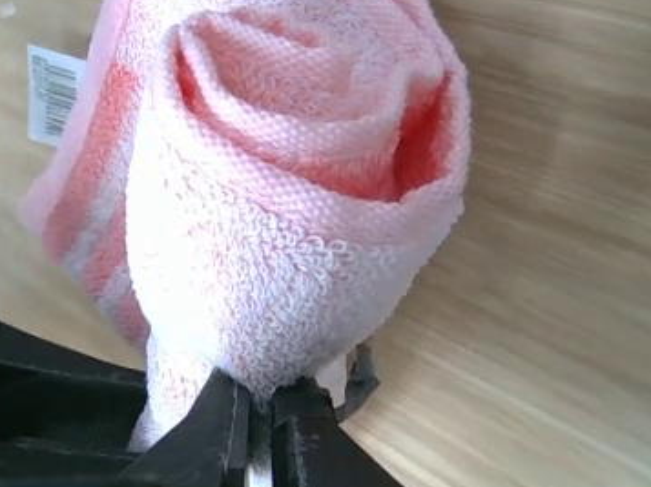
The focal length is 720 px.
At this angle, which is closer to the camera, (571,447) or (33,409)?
(571,447)

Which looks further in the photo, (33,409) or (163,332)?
(33,409)

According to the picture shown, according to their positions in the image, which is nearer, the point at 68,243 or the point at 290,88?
the point at 290,88

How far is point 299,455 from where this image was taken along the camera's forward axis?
92 mm

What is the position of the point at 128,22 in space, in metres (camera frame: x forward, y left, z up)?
(0.188, 0.052, 0.058)

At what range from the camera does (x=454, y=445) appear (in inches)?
6.97

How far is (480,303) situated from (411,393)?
3.4 centimetres

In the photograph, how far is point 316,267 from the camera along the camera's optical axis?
0.12m

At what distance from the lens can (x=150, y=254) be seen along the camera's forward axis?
13.2 centimetres

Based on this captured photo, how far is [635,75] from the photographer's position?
129 millimetres

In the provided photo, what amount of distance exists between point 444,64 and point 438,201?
1.23 inches

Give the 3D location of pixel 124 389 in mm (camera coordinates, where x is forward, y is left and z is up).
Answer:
(188, 54, -40)

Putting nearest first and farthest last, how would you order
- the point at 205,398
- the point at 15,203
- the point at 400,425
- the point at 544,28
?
the point at 205,398 < the point at 544,28 < the point at 400,425 < the point at 15,203

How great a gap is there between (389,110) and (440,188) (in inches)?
0.66

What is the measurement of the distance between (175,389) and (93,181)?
95 millimetres

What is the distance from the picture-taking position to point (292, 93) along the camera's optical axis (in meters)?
0.13

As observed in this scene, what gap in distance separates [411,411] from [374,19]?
0.315ft

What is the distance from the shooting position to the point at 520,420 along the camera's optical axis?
163mm

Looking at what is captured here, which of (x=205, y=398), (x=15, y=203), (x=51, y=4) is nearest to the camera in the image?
(x=205, y=398)

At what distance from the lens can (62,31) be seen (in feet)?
0.76

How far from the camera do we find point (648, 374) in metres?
0.14

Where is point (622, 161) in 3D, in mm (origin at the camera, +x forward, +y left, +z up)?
(134, -54, 15)

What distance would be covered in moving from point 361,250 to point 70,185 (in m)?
0.14
